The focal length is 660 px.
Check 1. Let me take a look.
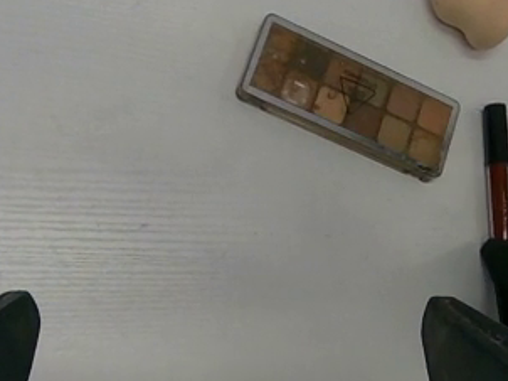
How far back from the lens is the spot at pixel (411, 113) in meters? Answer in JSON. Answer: {"value_m": 0.392}
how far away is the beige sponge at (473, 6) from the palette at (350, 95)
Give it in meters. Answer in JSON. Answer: {"value_m": 0.091}
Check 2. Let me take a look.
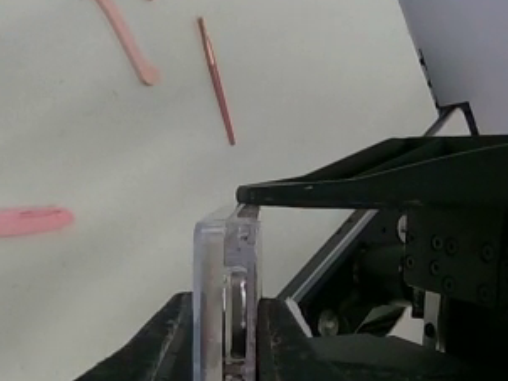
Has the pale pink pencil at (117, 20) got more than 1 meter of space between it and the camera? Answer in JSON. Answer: {"value": false}
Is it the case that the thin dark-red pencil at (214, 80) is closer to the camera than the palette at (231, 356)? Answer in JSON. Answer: {"value": false}
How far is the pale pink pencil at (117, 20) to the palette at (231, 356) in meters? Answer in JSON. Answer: {"value_m": 0.394}
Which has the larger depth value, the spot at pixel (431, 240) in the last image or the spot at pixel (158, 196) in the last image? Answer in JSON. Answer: {"value": "spot at pixel (158, 196) in the last image"}
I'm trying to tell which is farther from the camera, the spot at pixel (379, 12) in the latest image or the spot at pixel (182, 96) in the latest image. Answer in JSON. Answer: {"value": "spot at pixel (379, 12) in the latest image"}
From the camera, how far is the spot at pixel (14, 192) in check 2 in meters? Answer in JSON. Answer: {"value_m": 0.415}
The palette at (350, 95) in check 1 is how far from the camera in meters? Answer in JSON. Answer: {"value_m": 0.384}
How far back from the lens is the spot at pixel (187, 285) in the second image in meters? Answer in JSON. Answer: {"value_m": 0.507}
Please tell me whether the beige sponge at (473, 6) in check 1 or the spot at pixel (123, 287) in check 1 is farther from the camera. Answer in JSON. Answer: {"value": "beige sponge at (473, 6) in check 1"}
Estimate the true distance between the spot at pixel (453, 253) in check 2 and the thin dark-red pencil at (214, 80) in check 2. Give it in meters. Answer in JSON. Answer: {"value_m": 0.336}
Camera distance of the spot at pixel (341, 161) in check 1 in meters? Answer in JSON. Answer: {"value_m": 0.381}
